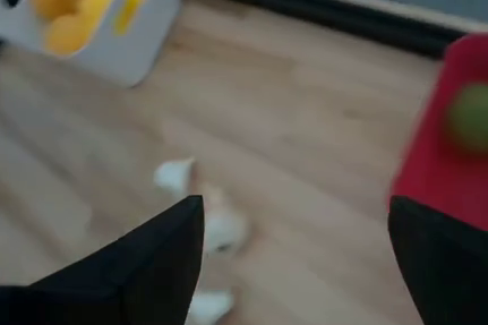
With respect to the gripper, is the green fruit at 485,111 located on the left or on the right? Use a full sentence.
Answer: With the gripper as reference, the green fruit at 485,111 sits to the right.
would 50 mm of forward travel leave the gripper short of the green fruit at 485,111
(Y/N)
Answer: Y
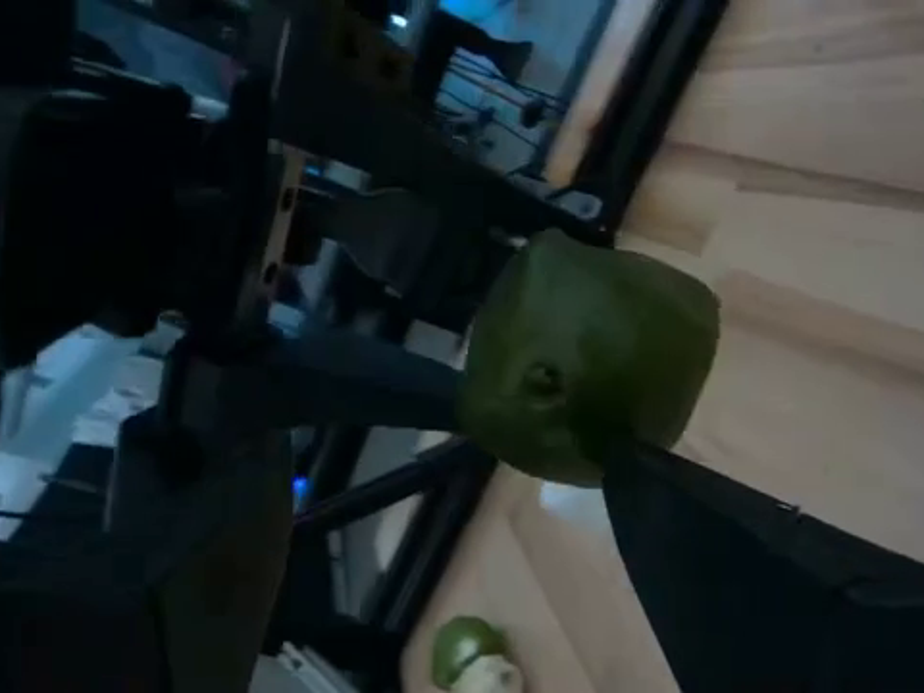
With respect to the gripper, is the green fruit at 597,320 located on the left or on the right? Use a full sentence.
Answer: With the gripper as reference, the green fruit at 597,320 sits to the right.
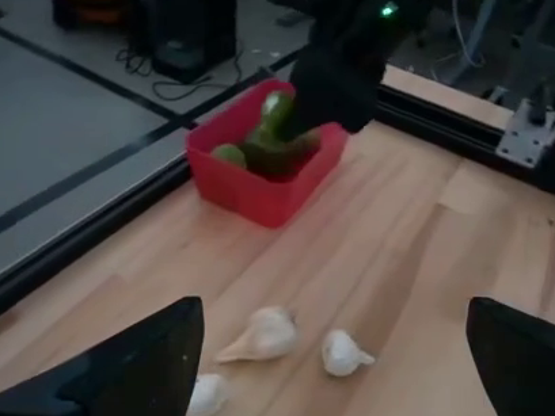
With respect to the gripper, is the green fruit at 227,152 located on the left or on the right? Use a full sentence.
Answer: With the gripper as reference, the green fruit at 227,152 sits to the left.
